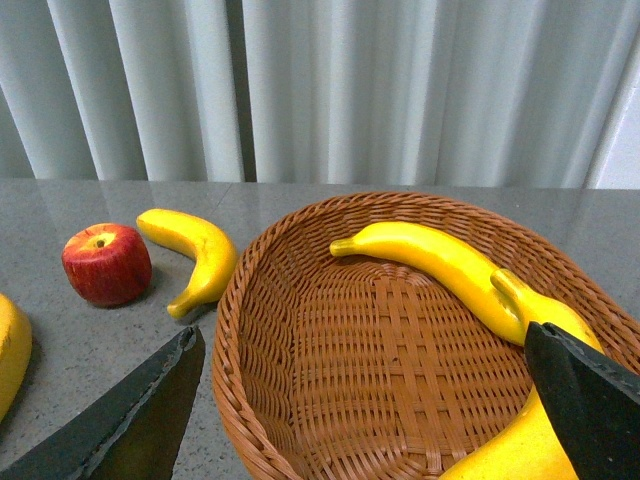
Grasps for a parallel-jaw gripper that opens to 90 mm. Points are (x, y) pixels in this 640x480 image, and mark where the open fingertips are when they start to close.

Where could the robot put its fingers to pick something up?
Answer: [[52, 281], [160, 252]]

